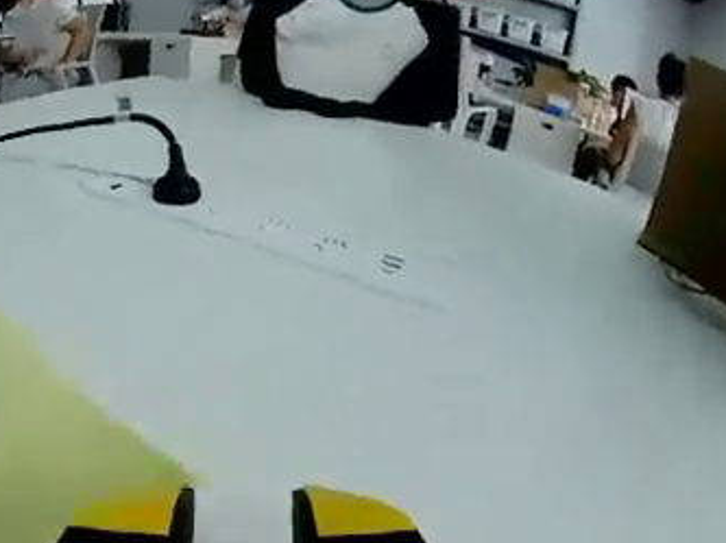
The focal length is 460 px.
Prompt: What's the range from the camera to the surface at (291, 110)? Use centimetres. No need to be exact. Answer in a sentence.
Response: In this image, the depth of the surface at (291, 110) is roughly 75 centimetres.

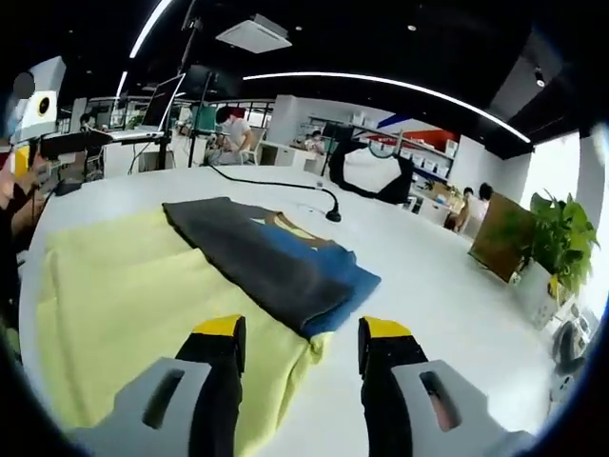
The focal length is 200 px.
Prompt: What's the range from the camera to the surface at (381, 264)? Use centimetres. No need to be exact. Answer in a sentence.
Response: In this image, the depth of the surface at (381, 264) is roughly 32 centimetres.

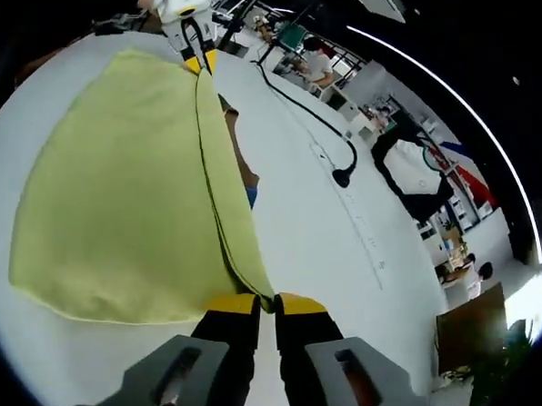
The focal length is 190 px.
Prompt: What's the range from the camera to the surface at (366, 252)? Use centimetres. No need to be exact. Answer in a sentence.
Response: In this image, the depth of the surface at (366, 252) is roughly 25 centimetres.

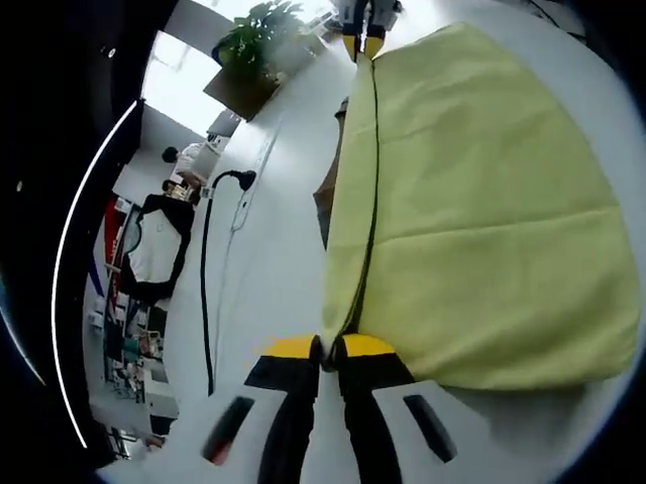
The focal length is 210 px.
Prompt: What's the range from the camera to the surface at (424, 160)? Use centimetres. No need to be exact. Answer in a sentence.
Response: In this image, the depth of the surface at (424, 160) is roughly 12 centimetres.

